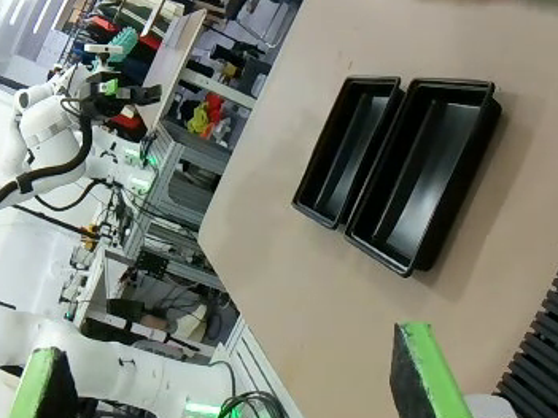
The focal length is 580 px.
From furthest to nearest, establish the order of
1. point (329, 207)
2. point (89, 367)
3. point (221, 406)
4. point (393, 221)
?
point (221, 406) → point (89, 367) → point (329, 207) → point (393, 221)

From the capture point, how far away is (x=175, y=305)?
3364mm

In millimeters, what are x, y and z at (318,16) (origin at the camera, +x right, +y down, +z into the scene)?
(76, -362, 1040)

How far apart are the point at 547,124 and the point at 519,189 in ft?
0.198

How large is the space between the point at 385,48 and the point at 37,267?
7.764 ft

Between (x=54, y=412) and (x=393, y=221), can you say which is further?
(x=393, y=221)

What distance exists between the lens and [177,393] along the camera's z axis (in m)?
1.040

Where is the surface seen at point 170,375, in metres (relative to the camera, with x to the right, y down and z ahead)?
(-0.204, 0.318, 1.049)

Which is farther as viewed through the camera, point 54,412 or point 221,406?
point 221,406

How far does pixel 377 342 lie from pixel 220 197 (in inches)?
25.98

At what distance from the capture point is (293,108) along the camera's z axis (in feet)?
3.198

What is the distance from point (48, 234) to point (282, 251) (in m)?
2.281

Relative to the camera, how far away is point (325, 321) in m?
0.644

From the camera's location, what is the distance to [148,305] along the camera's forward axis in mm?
3314

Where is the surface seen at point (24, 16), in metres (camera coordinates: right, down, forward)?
(-3.102, -2.351, 6.284)

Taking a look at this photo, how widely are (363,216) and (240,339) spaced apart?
63.7cm

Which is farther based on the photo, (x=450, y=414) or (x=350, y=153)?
(x=350, y=153)

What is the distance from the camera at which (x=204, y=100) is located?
173.58 inches

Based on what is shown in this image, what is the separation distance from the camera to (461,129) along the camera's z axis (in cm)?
54.2

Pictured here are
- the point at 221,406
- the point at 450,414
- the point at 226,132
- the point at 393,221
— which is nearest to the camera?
the point at 450,414

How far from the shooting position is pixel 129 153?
3137 mm

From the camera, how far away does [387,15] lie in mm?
783

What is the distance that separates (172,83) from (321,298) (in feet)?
6.247
